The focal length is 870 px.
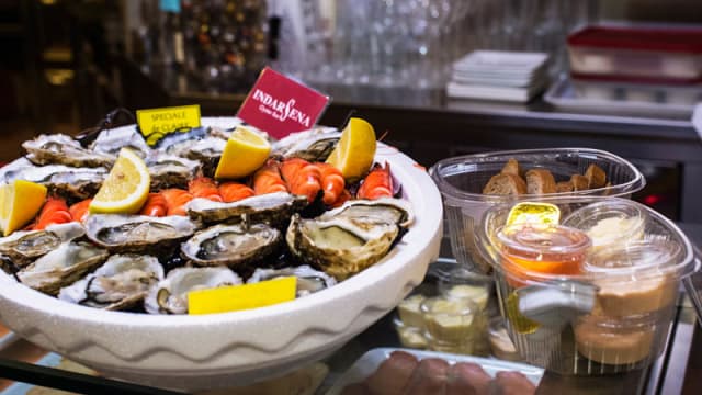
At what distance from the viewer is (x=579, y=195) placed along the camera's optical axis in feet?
3.51

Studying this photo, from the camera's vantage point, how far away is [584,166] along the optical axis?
121 centimetres

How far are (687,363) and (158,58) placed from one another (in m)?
2.86

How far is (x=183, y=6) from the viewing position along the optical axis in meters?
3.19

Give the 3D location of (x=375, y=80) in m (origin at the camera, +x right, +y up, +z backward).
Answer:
(0.08, 0.40, -2.97)

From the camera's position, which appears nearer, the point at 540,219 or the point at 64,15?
the point at 540,219

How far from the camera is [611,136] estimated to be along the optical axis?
2.47m

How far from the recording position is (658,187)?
8.13 ft

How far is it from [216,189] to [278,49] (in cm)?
202

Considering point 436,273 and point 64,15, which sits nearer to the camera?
point 436,273

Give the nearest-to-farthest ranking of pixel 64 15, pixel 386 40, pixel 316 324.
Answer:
pixel 316 324 < pixel 386 40 < pixel 64 15

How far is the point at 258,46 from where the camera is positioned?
123 inches

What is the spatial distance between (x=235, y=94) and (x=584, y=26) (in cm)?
123

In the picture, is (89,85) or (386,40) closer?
(386,40)

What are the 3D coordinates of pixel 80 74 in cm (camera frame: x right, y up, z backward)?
(-138, 63, -446)

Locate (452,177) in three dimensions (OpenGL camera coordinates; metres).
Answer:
(0.14, 0.03, -1.22)

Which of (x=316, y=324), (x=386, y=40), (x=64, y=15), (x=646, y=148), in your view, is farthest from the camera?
(x=64, y=15)

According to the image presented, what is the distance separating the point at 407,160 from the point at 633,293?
401 mm

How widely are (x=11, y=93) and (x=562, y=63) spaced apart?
284 centimetres

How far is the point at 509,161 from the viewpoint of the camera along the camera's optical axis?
1.20 meters

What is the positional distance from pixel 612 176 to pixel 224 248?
1.84 feet

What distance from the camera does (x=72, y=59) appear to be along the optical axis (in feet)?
14.6

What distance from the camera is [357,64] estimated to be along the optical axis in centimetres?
298
